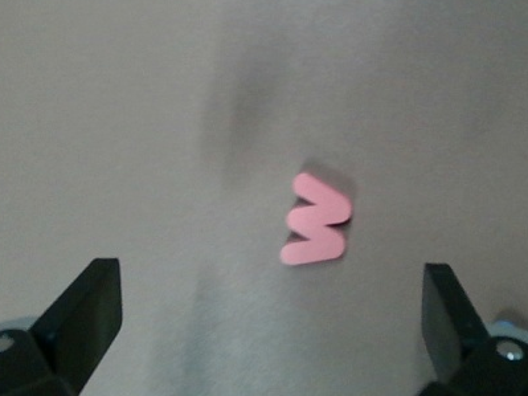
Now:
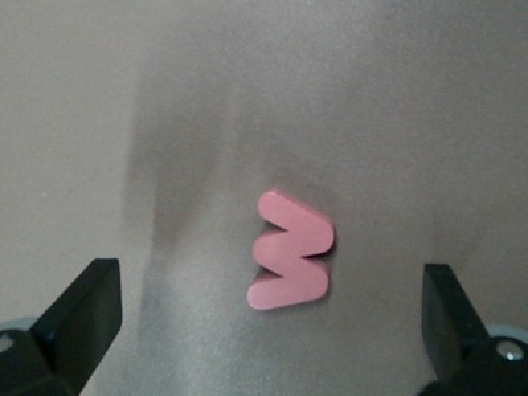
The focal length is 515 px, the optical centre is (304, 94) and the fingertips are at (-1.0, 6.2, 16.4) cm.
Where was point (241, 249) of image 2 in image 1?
[276, 217]
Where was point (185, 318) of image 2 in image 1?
[229, 270]
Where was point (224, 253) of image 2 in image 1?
[262, 220]
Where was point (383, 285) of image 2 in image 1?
[389, 251]
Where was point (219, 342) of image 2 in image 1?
[255, 290]
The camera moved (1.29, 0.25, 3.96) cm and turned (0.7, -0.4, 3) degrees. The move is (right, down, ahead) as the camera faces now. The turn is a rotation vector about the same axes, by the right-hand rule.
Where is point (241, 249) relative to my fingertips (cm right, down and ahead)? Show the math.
Same point in image 1: (276, 217)
Lens distortion: small
Corrected for the turn = (276, 217) rotated by (-0.7, 0.4, -3) degrees = (286, 225)
Parallax in x = 286 - 241 = 45 px
Pixels from centre = 286 - 304 = -18 px
Depth = (focal length * move right - pixels from centre * move ahead) / parallax = (515 * 1.29 - (-18) * 3.96) / 45 = (664.35 - (-71.28)) / 45 = 735.63 / 45 = 16.3 cm
Right of the camera = (x - centre x) * depth / focal length = (241 - 304) * 16.3 / 515 = -2.0 cm
Down from the camera = (y - centre y) * depth / focal length = (249 - 94) * 16.3 / 515 = 4.9 cm
Offset = (right, down, depth) - fingertips = (-2.0, 4.9, 16.3) - (-1.0, 6.2, 16.4) = (-1.0, -1.3, -0.1) cm
Would closing now pinch that exact spot? maybe
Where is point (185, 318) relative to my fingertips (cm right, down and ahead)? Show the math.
Same point in image 1: (229, 270)
Lens distortion: small
Corrected for the turn = (229, 270) rotated by (-0.7, 0.4, -3) degrees = (242, 280)
Parallax in x = 242 - 185 = 57 px
Pixels from centre = 242 - 304 = -62 px
Depth = (focal length * move right - pixels from centre * move ahead) / parallax = (515 * 1.29 - (-62) * 3.96) / 57 = (664.35 - (-245.52)) / 57 = 909.87 / 57 = 16.0 cm
Right of the camera = (x - centre x) * depth / focal length = (185 - 304) * 16.0 / 515 = -3.7 cm
Down from the camera = (y - centre y) * depth / focal length = (318 - 94) * 16.0 / 515 = 7.0 cm
Offset = (right, down, depth) - fingertips = (-3.7, 7.0, 16.0) - (-1.0, 6.2, 16.4) = (-2.7, 0.8, -0.4) cm
Would closing now pinch that exact spot? maybe
